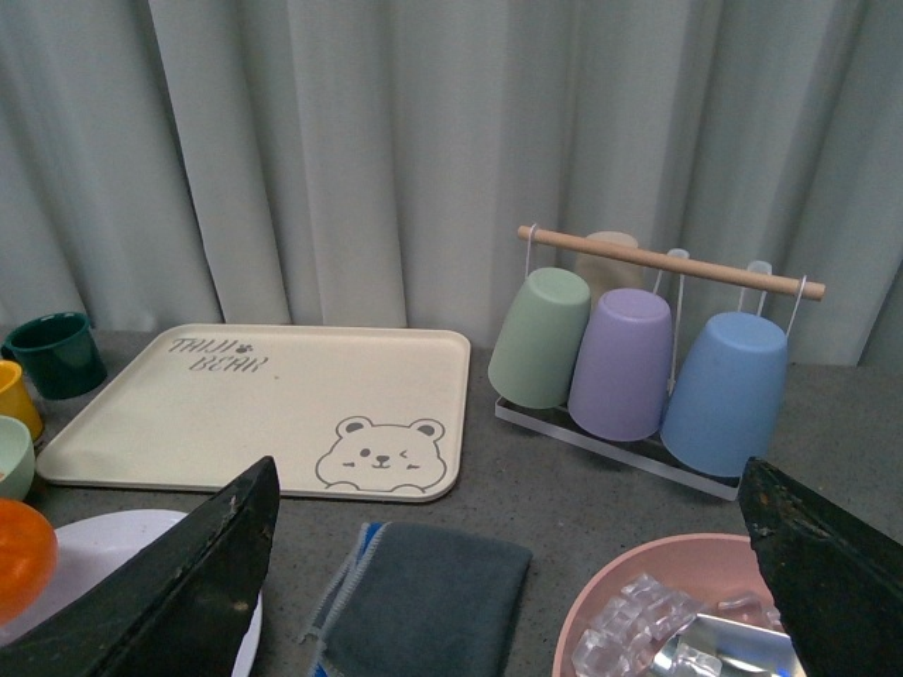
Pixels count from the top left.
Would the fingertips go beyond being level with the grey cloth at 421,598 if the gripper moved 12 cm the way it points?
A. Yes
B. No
B.
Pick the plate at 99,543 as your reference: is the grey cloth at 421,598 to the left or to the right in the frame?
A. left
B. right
B.
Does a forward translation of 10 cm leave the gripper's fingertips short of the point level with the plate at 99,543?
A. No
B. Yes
B.
